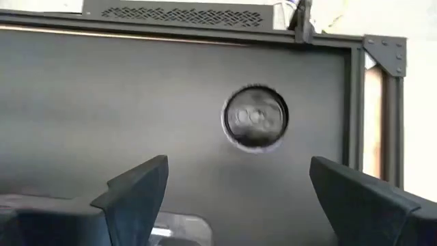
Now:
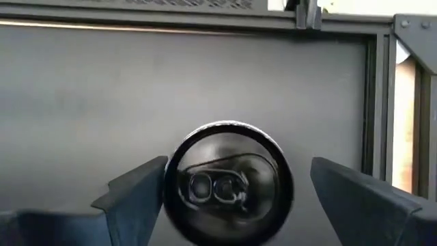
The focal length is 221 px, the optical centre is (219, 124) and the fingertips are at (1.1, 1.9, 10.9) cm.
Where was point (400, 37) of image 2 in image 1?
[368, 50]
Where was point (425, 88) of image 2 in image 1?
[388, 87]
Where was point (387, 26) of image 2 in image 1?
[358, 42]
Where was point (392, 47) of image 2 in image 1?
[362, 57]
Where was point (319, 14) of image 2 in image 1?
[311, 32]
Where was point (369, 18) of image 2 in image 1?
[346, 36]
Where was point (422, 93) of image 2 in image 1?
[386, 91]
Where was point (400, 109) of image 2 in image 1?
[370, 103]
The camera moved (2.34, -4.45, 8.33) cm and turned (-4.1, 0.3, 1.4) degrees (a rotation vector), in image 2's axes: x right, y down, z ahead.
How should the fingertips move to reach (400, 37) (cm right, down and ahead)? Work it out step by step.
Same point in image 1: (368, 50)
Lens distortion: small
Without the rotation = (368, 50) rotated by (4.1, -0.3, -1.4) degrees = (368, 29)
Parallax in x = 368 − 400 = -32 px
Pixels from centre = 368 − 219 = 149 px
Depth = (focal length × move right − pixels from centre × move ahead) ÷ parallax = (221 × 2.34 − 149 × 8.33) ÷ (-32) = (517.14 − 1241.17) ÷ (-32) = -724.03 ÷ (-32) = 22.6 cm
Right of the camera ≈ 18.7 cm
Down from the camera ≈ -8.9 cm
Offset = (right, down, depth) − fingertips = (18.7, -8.9, 22.6) − (1.1, 1.9, 10.9) = (17.6, -10.8, 11.7) cm
Between the fingers? no
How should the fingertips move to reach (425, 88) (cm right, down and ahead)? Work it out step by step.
Same point in image 1: (388, 87)
Lens distortion: small
Without the rotation = (388, 87) rotated by (4.1, -0.3, -1.4) degrees = (388, 67)
Parallax in x = 388 − 425 = -37 px
Pixels from centre = 388 − 219 = 169 px
Depth = (focal length × move right − pixels from centre × move ahead) ÷ parallax = (221 × 2.34 − 169 × 8.33) ÷ (-37) = (517.14 − 1407.77) ÷ (-37) = -890.63 ÷ (-37) = 24.1 cm
Right of the camera ≈ 22.8 cm
Down from the camera ≈ -3.9 cm
Offset = (right, down, depth) − fingertips = (22.8, -3.9, 24.1) − (1.1, 1.9, 10.9) = (21.7, -5.8, 13.2) cm
Between the fingers? no
